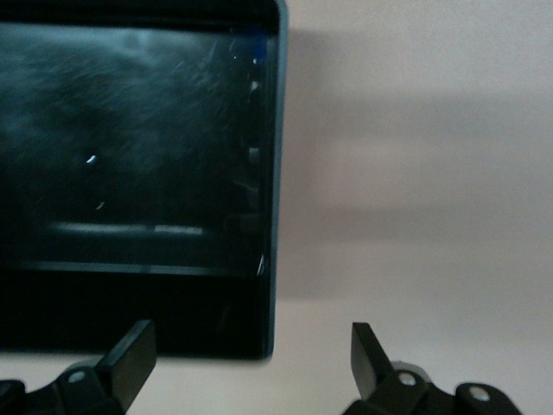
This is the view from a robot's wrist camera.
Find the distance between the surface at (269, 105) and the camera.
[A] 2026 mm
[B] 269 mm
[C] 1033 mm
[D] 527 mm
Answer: [B] 269 mm
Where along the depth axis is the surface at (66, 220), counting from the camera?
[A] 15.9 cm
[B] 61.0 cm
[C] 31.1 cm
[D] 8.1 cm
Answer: [C] 31.1 cm
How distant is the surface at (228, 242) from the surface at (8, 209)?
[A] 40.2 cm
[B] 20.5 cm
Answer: [B] 20.5 cm
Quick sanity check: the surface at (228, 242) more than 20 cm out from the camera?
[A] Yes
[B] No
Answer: [A] Yes
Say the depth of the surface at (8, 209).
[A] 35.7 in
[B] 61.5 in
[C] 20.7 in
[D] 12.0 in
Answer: [D] 12.0 in
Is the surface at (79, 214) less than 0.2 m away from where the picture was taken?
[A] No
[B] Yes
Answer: [A] No
